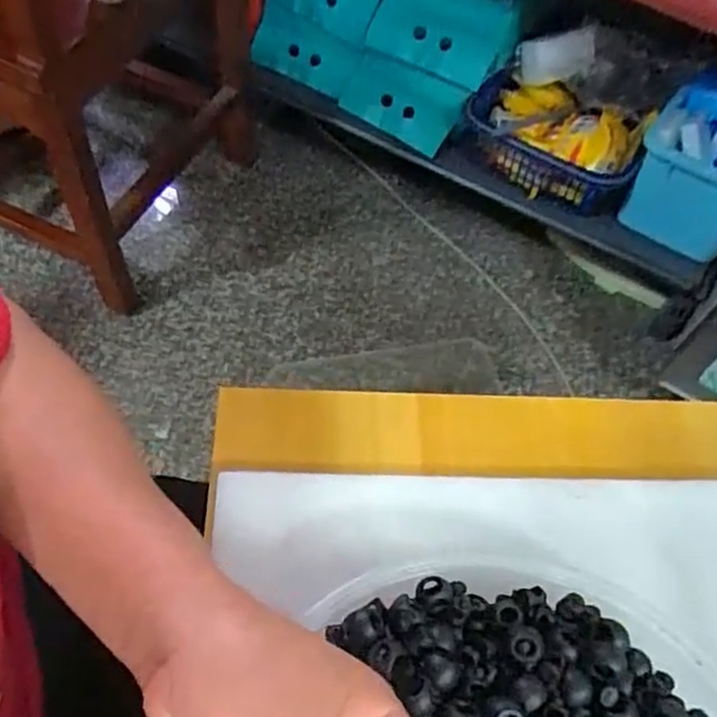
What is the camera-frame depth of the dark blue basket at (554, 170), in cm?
104.8
